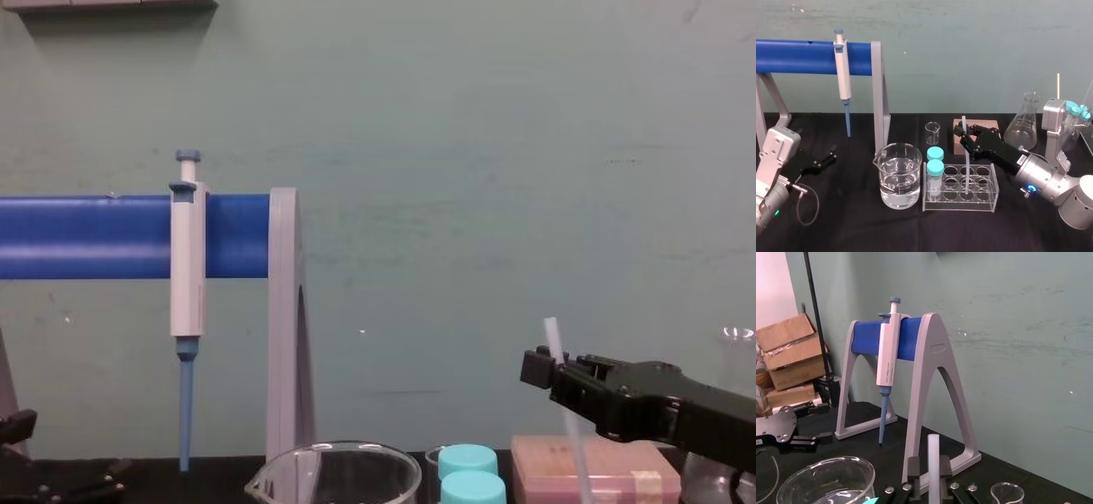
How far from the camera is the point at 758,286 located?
2.179 m

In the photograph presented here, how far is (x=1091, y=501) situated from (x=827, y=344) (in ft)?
6.027

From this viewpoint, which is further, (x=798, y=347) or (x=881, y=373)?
(x=798, y=347)

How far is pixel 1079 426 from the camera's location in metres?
0.611

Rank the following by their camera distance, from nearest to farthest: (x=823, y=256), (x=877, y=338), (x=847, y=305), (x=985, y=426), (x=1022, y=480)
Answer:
(x=1022, y=480) < (x=877, y=338) < (x=985, y=426) < (x=847, y=305) < (x=823, y=256)

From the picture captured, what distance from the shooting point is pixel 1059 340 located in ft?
1.967

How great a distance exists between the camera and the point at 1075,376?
59.2 centimetres

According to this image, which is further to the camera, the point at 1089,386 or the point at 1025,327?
the point at 1025,327

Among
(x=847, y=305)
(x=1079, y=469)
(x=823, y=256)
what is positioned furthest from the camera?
(x=823, y=256)

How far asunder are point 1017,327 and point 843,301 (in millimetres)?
1132

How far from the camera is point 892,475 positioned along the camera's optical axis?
455mm

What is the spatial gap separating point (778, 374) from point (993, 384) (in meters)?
1.460

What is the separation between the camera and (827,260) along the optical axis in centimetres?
152.9

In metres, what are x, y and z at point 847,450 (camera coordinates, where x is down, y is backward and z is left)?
(0.158, -0.553, 0.168)

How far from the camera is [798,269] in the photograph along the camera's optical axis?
2.105m

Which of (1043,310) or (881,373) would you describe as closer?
(881,373)

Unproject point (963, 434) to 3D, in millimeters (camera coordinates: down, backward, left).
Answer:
(102, -466, -70)

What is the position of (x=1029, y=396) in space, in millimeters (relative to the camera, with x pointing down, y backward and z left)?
(49, -695, -278)

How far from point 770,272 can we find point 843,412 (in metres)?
2.265

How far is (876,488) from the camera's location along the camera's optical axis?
1.393ft

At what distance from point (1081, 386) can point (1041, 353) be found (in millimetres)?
117

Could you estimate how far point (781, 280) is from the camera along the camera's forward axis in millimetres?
2277

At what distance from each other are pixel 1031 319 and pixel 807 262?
909 mm
